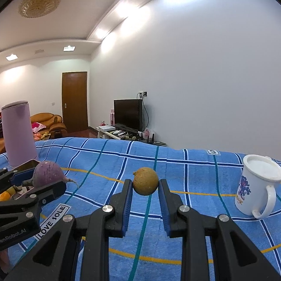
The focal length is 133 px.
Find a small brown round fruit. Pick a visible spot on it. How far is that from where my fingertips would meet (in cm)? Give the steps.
Where the fingertips would meet: at (145, 185), depth ≈ 12.9 cm
Small brown round fruit: at (145, 181), depth ≈ 11.3 cm
Forward = object depth - fingertip depth = 11.3 - 12.9 = -1.6 cm
Right of the fingertips ≈ 0.0 cm
Down from the fingertips ≈ -0.9 cm
Distance = √(forward² + right² + down²) = √((-1.6)² + 0.0² + (-0.9)²) = 1.8 cm
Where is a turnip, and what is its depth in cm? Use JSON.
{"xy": [47, 175], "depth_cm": 12.1}
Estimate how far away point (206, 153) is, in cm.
31.5
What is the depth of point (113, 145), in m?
0.373
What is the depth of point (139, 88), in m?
1.844
